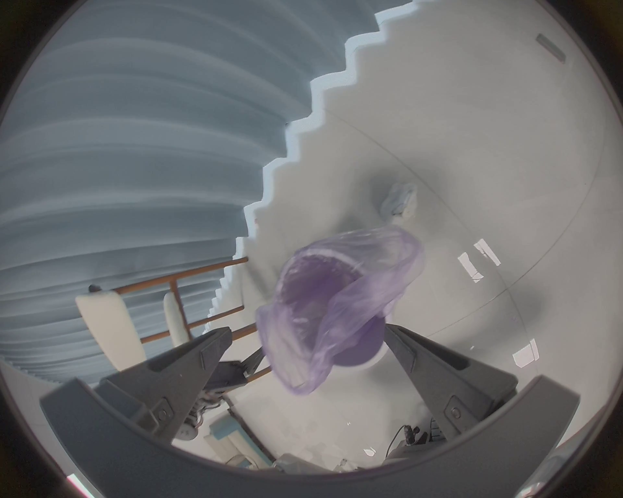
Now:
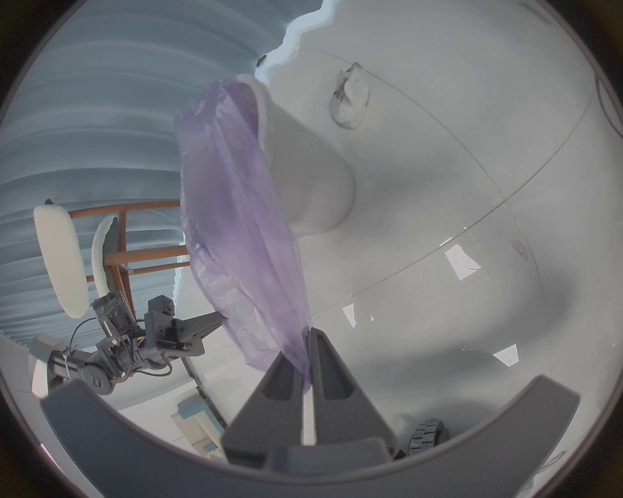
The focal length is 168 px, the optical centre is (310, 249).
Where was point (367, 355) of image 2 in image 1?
[406, 386]
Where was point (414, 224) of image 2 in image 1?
[442, 307]
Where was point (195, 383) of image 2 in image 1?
[227, 405]
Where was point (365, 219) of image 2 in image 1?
[407, 302]
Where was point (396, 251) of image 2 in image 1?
[428, 324]
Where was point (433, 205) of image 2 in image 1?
[456, 295]
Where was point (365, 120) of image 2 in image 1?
[408, 223]
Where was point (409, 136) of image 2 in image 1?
[444, 243]
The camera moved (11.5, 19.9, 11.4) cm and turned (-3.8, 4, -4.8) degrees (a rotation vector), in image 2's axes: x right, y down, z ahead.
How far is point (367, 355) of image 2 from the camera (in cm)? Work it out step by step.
In image 1: (406, 386)
Lens distortion: too large to triangulate
Depth ~ 34.7 cm
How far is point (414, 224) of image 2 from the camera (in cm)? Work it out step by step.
In image 1: (442, 307)
Lens distortion: too large to triangulate
Depth ~ 27.2 cm
